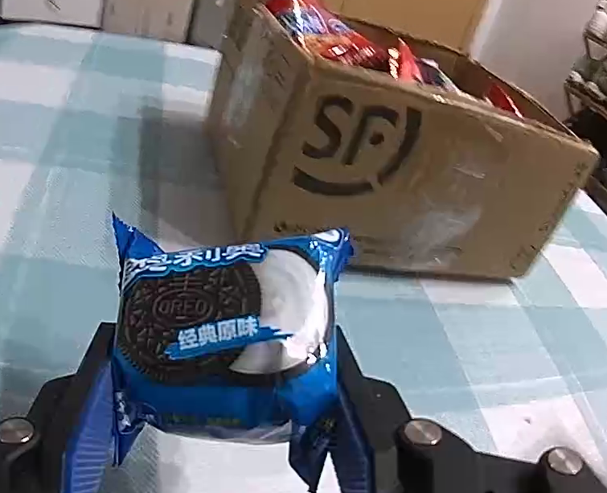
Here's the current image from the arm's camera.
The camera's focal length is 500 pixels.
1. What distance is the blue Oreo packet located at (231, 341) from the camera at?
around 96 millimetres
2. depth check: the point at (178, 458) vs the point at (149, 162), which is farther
the point at (149, 162)
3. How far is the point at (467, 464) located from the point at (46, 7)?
around 1964 millimetres
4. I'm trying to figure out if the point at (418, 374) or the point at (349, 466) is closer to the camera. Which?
the point at (349, 466)
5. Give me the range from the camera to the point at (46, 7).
around 1515 millimetres
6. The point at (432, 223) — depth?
around 267 millimetres
